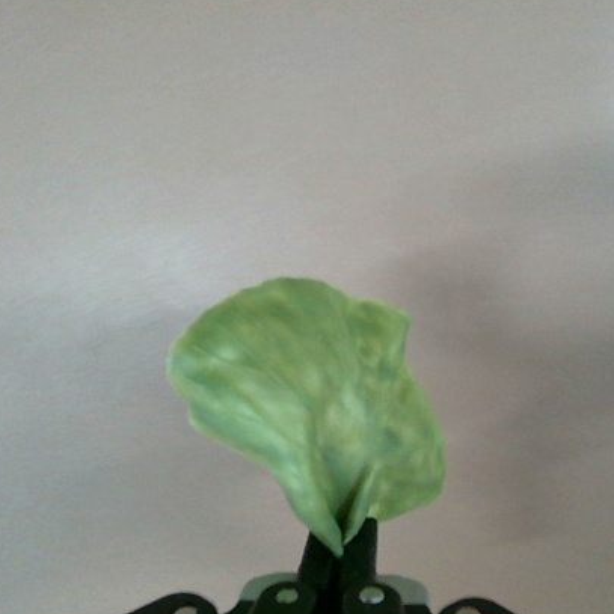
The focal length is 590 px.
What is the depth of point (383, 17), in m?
0.224
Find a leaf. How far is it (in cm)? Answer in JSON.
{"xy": [310, 418], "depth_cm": 13.5}
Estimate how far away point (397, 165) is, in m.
0.234
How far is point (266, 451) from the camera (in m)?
0.136
